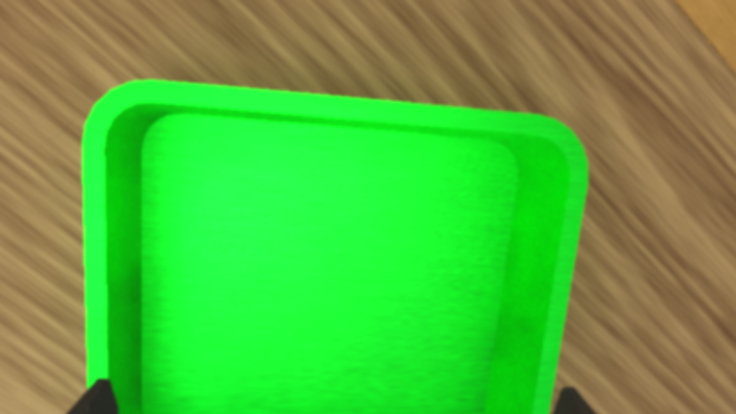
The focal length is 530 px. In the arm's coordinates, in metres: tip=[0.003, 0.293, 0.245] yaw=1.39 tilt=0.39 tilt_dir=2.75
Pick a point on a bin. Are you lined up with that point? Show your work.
Bin: pixel (324, 298)
Going straight down, the gripper lands at: (312, 268)
Gap right in the picture ≈ 0.006 m
Gap up in the picture ≈ -0.015 m
Picture right, in the arm's axes = (cos(yaw), sin(yaw)) = (cos(1.39), sin(1.39)) = (0.180, 0.984)
Picture up, in the arm's axes = (-sin(yaw), cos(yaw)) = (-0.984, 0.180)
Move = gap right * picture right + gap up * picture up = 0.006 * (0.180, 0.984) + (-0.015) * (-0.984, 0.180) = (0.016, 0.003) m
Goal = tip + move = (0.003, 0.293) + (0.016, 0.003) = (0.019, 0.296) m
Distance to move = sqrt(0.016^2 + 0.003^2) = 0.016 m
Lined up (within 0.02 m)? 0.016 < 0.02, so yes
